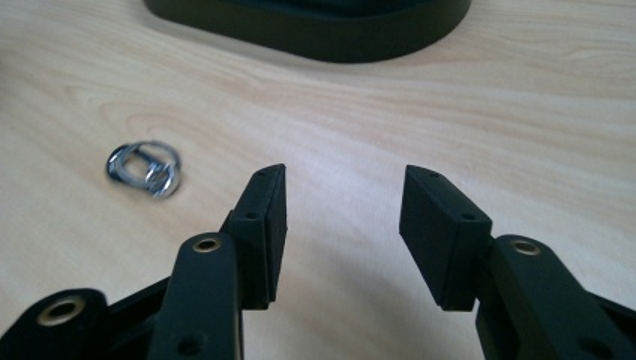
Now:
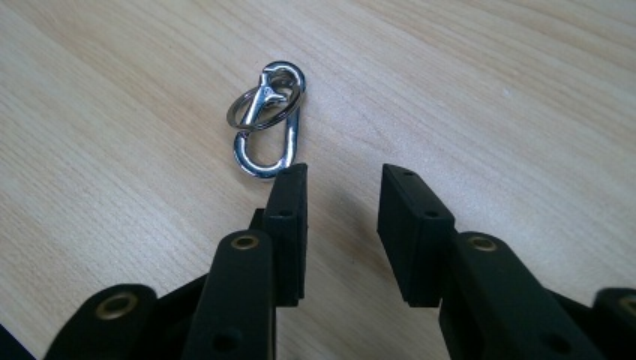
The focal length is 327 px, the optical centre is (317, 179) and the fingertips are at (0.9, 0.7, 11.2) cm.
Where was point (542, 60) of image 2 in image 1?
[490, 151]
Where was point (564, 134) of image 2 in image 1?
[524, 210]
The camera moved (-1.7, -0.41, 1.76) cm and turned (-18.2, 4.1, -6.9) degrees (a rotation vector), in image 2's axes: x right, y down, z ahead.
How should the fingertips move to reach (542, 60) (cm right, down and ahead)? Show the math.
In image 1: (490, 151)
Lens distortion: small
Without the rotation = (490, 151) rotated by (18.2, -4.1, 6.9) degrees = (480, 64)
Shift in x = 480 - 542 = -62 px
Pixels from centre = 480 - 317 = 163 px
Depth = (focal length * move right - pixels from centre * move ahead) / shift = (327 * (-1.7) - 163 * 1.76) / (-62) = (-555.9 - 286.88) / (-62) = -842.78 / (-62) = 13.6 cm
Right of the camera ≈ 9.5 cm
Down from the camera ≈ -5.0 cm
From the fingertips = (right, down, depth) - fingertips = (9.5, -5.0, 13.6) - (0.9, 0.7, 11.2) = (8.6, -5.7, 2.4) cm
Would closing now pinch that exact spot? no
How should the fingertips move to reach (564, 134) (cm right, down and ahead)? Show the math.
In image 1: (524, 210)
Lens distortion: small
Without the rotation = (524, 210) rotated by (18.2, -4.1, 6.9) degrees = (495, 129)
Shift in x = 495 - 564 = -69 px
Pixels from centre = 495 - 317 = 178 px
Depth = (focal length * move right - pixels from centre * move ahead) / shift = (327 * (-1.7) - 178 * 1.76) / (-69) = (-555.9 - 313.28) / (-69) = -869.18 / (-69) = 12.6 cm
Right of the camera = (x - centre x) * depth / focal length = (564 - 317) * 12.6 / 327 = 9.5 cm
Down from the camera = (y - centre y) * depth / focal length = (134 - 179) * 12.6 / 327 = -1.7 cm
From the fingertips = (right, down, depth) - fingertips = (9.5, -1.7, 12.6) - (0.9, 0.7, 11.2) = (8.6, -2.4, 1.4) cm
Would closing now pinch that exact spot? no
